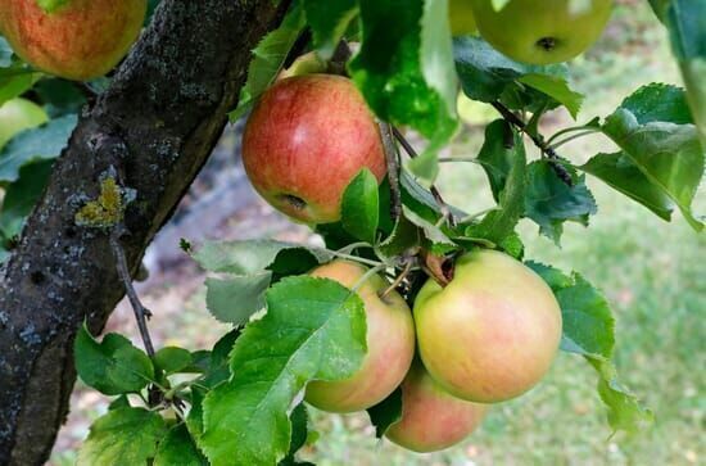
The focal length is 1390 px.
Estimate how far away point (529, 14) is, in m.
0.57
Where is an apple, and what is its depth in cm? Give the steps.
Position in the image: (488, 327)
Edge pixels: (471, 401), (505, 254)
Size in pixels = √((505 - 471)² + (401 - 254)²) = 151 px
Real size ≈ 7.0 cm
Distance = focal length · real size / size in pixels = 1390 · 7.0 / 151 = 64.4 cm
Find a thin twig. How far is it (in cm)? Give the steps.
Position in the image: (130, 289)
Edge pixels: (113, 229), (152, 356)
Size in pixels = √((152 - 113)² + (356 - 229)²) = 133 px
Real size ≈ 7.5 cm
Distance = focal length · real size / size in pixels = 1390 · 7.5 / 133 = 78.4 cm
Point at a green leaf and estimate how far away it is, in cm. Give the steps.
Position in the image: (594, 343)
Edge pixels: (552, 267), (636, 431)
Size in pixels = √((636 - 552)² + (431 - 267)²) = 184 px
Real size ≈ 9.6 cm
Distance = focal length · real size / size in pixels = 1390 · 9.6 / 184 = 72.5 cm
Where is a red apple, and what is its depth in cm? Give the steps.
Position in the image: (379, 344)
Edge pixels: (360, 410), (378, 275)
Size in pixels = √((378 - 360)² + (410 - 275)²) = 136 px
Real size ≈ 6.4 cm
Distance = focal length · real size / size in pixels = 1390 · 6.4 / 136 = 65.4 cm
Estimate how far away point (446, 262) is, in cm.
67.9
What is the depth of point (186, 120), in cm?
76.1
